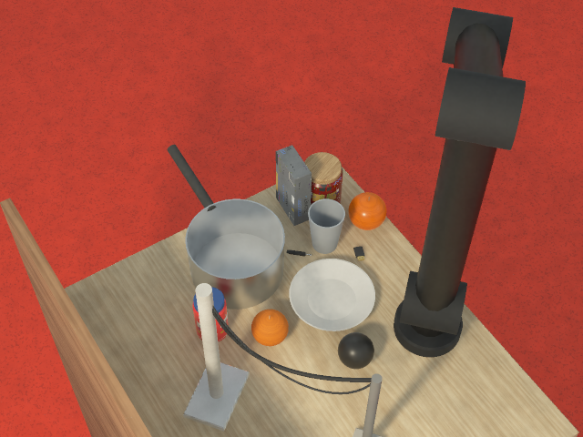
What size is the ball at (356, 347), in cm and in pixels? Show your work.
Real span: about 6.7 cm
Opposite edges: (356, 332), (356, 368)
Span in pixels = 368 - 332 = 36 px
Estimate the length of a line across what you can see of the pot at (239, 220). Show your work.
Real span: about 18.3 cm
Opposite edges: (187, 230), (275, 214)
Span in pixels = sqrt((275 - 187)^2 + (230 - 214)^2) = 89 px
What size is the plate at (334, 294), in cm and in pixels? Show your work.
Real span: about 17.5 cm
Opposite edges: (289, 294), (374, 294)
Span in pixels = 374 - 289 = 85 px
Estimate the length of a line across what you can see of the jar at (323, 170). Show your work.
Real span: about 10.0 cm
Opposite edges: (322, 152), (325, 198)
Span in pixels = sqrt((325 - 322)^2 + (198 - 152)^2) = 46 px
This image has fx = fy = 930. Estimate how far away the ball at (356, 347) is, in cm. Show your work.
Depth = focal length * real span / span in pixels = 930 * 6.7 / 36 = 173.1 cm
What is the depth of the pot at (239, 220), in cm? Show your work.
Depth = focal length * real span / span in pixels = 930 * 18.3 / 89 = 191.2 cm
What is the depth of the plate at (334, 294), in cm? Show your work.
Depth = focal length * real span / span in pixels = 930 * 17.5 / 85 = 191.5 cm
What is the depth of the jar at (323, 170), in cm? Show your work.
Depth = focal length * real span / span in pixels = 930 * 10.0 / 46 = 202.2 cm
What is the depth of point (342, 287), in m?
1.921
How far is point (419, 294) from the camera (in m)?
1.731
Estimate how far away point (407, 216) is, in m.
3.170
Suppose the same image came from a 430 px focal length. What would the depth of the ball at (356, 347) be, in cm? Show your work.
Depth = focal length * real span / span in pixels = 430 * 6.7 / 36 = 80.0 cm
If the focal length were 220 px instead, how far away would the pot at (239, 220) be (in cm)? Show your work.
Depth = focal length * real span / span in pixels = 220 * 18.3 / 89 = 45.2 cm
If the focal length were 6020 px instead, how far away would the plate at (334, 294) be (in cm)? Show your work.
Depth = focal length * real span / span in pixels = 6020 * 17.5 / 85 = 1239.4 cm
